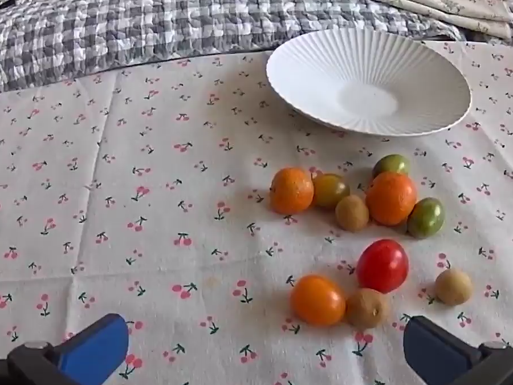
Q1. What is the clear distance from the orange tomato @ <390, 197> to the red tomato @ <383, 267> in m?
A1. ~0.036 m

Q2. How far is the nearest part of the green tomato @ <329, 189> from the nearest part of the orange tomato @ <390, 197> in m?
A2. ~0.016 m

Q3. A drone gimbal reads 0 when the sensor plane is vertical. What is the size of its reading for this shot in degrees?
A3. ~46°

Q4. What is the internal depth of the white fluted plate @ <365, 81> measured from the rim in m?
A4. ~0.035 m

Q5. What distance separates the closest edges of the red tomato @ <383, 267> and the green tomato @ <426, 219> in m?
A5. ~0.038 m

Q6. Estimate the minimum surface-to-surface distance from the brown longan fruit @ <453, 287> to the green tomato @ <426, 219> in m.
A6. ~0.040 m

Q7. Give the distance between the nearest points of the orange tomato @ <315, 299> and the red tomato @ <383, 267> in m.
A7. ~0.019 m

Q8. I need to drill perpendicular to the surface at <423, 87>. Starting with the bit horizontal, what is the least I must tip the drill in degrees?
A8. ~64°

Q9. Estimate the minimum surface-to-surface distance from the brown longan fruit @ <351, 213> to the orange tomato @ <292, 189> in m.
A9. ~0.020 m

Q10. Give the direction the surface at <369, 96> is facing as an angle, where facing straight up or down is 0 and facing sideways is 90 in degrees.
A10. ~2°

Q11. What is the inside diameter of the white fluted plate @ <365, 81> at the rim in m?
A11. ~0.194 m

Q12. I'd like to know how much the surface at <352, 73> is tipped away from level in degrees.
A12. ~24°

